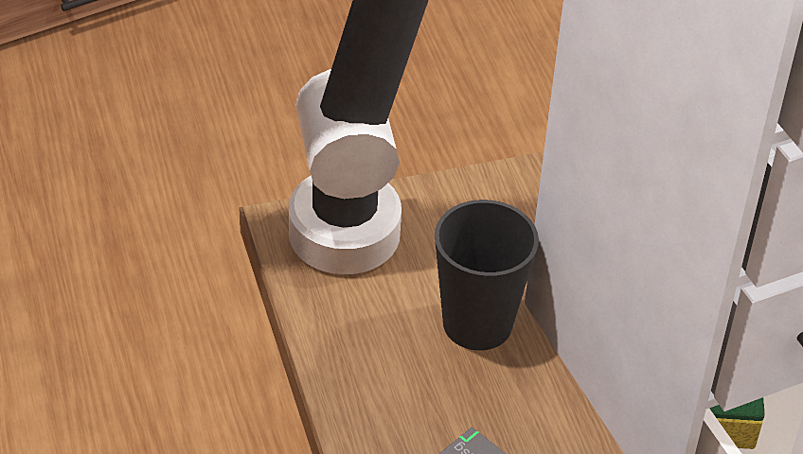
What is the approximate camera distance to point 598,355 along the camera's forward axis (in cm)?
126.7

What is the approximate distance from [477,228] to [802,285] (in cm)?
29.3

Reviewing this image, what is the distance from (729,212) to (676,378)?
6.26 inches

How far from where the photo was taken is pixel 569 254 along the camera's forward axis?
4.148 ft

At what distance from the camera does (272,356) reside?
2.377 meters

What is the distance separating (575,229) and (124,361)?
1218mm

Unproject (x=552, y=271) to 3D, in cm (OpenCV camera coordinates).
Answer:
(10.2, 3.0, 129.9)

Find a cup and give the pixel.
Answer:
[483, 248]

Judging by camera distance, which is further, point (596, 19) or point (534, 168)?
point (534, 168)

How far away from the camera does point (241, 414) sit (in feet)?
7.587

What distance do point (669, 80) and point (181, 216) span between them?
153.5 centimetres

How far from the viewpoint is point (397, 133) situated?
265.9cm

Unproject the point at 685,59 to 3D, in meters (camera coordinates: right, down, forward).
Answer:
(0.154, -0.091, 1.041)

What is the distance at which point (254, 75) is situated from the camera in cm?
273.0

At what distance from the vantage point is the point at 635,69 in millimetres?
1099

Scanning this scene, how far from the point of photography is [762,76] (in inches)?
38.24

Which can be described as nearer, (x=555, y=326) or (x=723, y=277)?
(x=723, y=277)

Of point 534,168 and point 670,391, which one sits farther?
point 534,168
